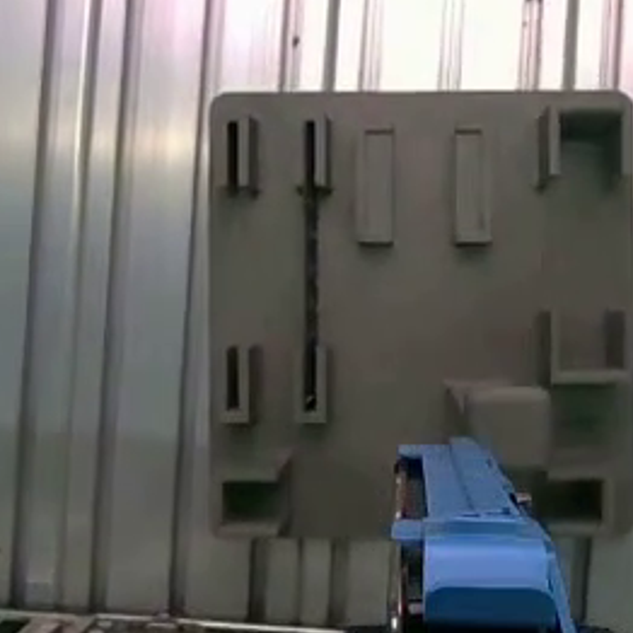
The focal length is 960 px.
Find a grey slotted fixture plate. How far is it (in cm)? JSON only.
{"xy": [424, 252], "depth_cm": 46.5}
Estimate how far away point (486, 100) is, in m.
0.467
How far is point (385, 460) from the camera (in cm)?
46.5
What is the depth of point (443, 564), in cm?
12.8
